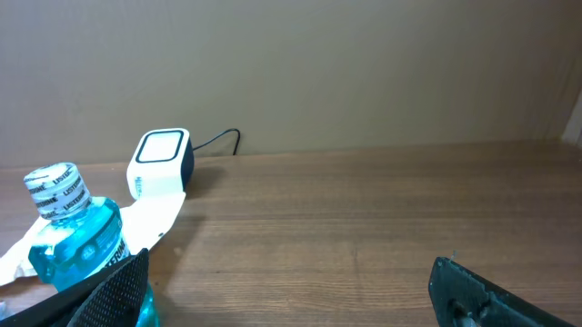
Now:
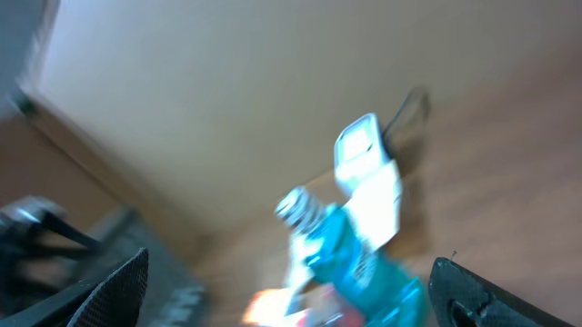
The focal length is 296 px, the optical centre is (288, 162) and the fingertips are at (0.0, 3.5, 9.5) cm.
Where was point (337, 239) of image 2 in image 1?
[92, 235]
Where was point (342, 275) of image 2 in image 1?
[74, 279]
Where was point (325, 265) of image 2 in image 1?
[58, 262]
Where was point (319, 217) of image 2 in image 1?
[81, 205]
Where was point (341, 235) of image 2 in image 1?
[96, 233]
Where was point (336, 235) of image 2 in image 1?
[92, 231]
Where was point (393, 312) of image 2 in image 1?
out of view
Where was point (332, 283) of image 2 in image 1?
[53, 287]
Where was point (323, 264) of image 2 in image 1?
[56, 260]
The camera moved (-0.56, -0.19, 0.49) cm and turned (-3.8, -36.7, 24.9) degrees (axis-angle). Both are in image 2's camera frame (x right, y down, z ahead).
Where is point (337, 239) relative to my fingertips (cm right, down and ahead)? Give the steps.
Same point in image 1: (92, 235)
Lens distortion: small
With the camera's turn undone = (92, 235) rotated by (3.8, 36.7, -24.9) degrees = (336, 232)
Shift in y = 232 − 239 = -7 px, too small to triangulate
Depth ≈ 24.9 cm
Right of the camera = (x − centre x) × depth / focal length = (337 − 288) × 24.9 / 296 = 4.1 cm
Down from the camera = (y − centre y) × depth / focal length = (239 − 162) × 24.9 / 296 = 6.5 cm
Offset = (right, down, depth) − fingertips = (4.1, 6.5, 24.9) − (0.0, 3.5, 9.5) = (4.1, 3.0, 15.4) cm
Between the fingers? no
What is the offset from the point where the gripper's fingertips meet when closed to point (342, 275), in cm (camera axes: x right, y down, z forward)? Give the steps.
Same point in image 1: (74, 279)
Lens distortion: small
With the camera's turn undone = (74, 279) rotated by (3.8, 36.7, -24.9) degrees = (340, 269)
Shift in y = 269 − 275 = -6 px, too small to triangulate
Depth ≈ 24.5 cm
Right of the camera = (x − centre x) × depth / focal length = (342 − 288) × 24.5 / 296 = 4.5 cm
Down from the camera = (y − centre y) × depth / focal length = (275 − 162) × 24.5 / 296 = 9.4 cm
Offset = (right, down, depth) − fingertips = (4.5, 9.4, 24.5) − (0.0, 3.5, 9.5) = (4.5, 5.9, 15.0) cm
Between the fingers? no
